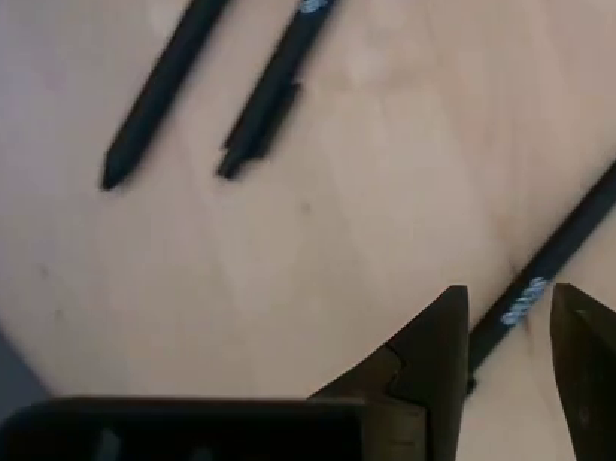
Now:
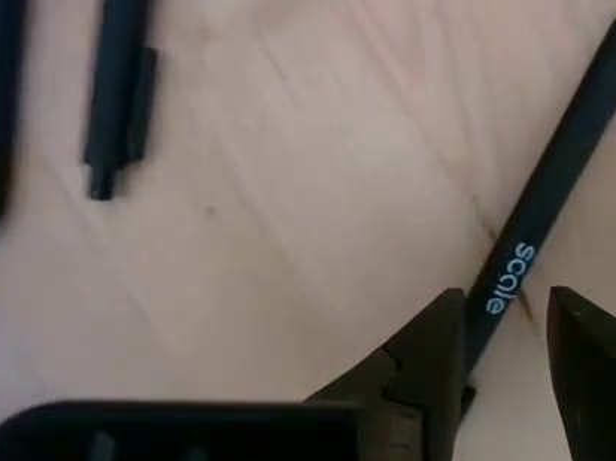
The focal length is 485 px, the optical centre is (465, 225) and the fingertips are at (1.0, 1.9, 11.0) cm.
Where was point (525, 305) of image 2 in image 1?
[528, 326]
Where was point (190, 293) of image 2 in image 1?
[271, 267]
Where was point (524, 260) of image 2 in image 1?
[536, 289]
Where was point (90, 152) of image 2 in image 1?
[232, 140]
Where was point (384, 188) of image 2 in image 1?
[444, 221]
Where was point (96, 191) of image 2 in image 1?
[223, 171]
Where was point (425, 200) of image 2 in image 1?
[472, 237]
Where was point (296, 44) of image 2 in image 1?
[405, 107]
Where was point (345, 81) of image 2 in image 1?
[434, 141]
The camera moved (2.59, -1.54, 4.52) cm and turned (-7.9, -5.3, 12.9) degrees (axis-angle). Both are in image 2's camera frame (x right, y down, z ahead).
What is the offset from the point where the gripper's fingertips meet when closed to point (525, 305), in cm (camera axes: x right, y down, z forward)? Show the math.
Match in image 1: (528, 326)
Lens distortion: small
Without the rotation = (528, 326) rotated by (7.9, 5.3, -12.9) degrees = (586, 238)
Parallax in y = 238 - 305 = -67 px
Pixels from centre = 238 - 225 = 13 px
Depth = (focal length * move down - pixels from centre * move ahead) / parallax = (485 * (-1.54) - 13 * 4.52) / (-67) = (-746.9 - 58.76) / (-67) = -805.66 / (-67) = 12.0 cm
Right of the camera = (x - centre x) * depth / focal length = (525 - 465) * 12.0 / 485 = 1.5 cm
Down from the camera = (y - centre y) * depth / focal length = (305 - 225) * 12.0 / 485 = 2.0 cm
Offset = (right, down, depth) - fingertips = (1.5, 2.0, 12.0) - (1.0, 1.9, 11.0) = (0.5, 0.1, 1.0) cm
Between the fingers? maybe
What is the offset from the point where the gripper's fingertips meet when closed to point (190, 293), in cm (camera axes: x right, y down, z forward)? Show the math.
Match in image 1: (271, 267)
Lens distortion: small
Without the rotation = (271, 267) rotated by (7.9, 5.3, -12.9) degrees = (329, 236)
Parallax in x = 329 - 190 = 139 px
Pixels from centre = 329 - 465 = -136 px
Depth = (focal length * move right - pixels from centre * move ahead) / parallax = (485 * 2.59 - (-136) * 4.52) / 139 = (1256.15 - (-614.72)) / 139 = 1870.87 / 139 = 13.5 cm
Right of the camera = (x - centre x) * depth / focal length = (190 - 465) * 13.5 / 485 = -7.7 cm
Down from the camera = (y - centre y) * depth / focal length = (293 - 225) * 13.5 / 485 = 1.9 cm
Offset = (right, down, depth) - fingertips = (-7.7, 1.9, 13.5) - (1.0, 1.9, 11.0) = (-8.7, 0.0, 2.5) cm
Between the fingers? no
